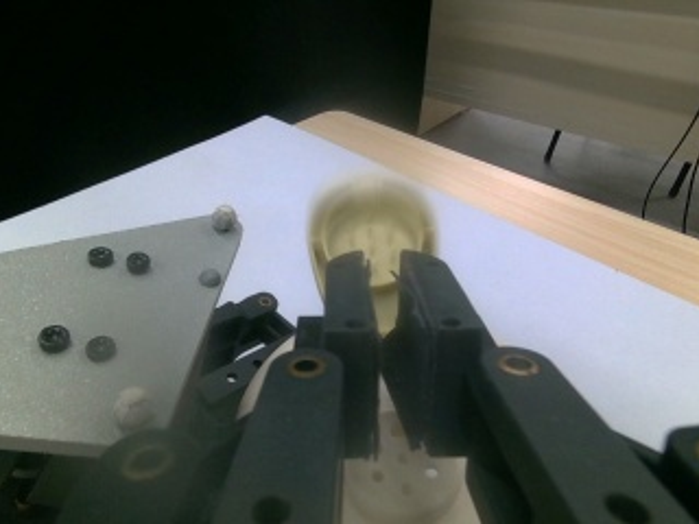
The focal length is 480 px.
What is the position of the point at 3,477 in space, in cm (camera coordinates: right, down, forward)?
(-7.0, 4.4, 9.4)

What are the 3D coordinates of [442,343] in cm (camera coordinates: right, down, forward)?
(1.4, 1.3, 7.4)

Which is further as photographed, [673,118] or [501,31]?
[501,31]

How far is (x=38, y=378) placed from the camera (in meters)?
0.067

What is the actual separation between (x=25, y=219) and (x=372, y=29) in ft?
3.797

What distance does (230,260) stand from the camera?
100 millimetres

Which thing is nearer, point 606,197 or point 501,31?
point 501,31

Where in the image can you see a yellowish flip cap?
(374, 230)

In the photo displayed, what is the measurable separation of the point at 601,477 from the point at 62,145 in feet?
3.250

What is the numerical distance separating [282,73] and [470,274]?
986 mm

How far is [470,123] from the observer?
200.5 cm

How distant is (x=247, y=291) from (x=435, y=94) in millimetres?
1490

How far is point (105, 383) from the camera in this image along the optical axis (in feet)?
0.230

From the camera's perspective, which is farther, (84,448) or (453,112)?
(453,112)

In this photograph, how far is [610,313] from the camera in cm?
28.6

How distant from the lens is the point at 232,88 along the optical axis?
3.487 feet

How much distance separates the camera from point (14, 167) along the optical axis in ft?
2.625

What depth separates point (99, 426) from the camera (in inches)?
2.55
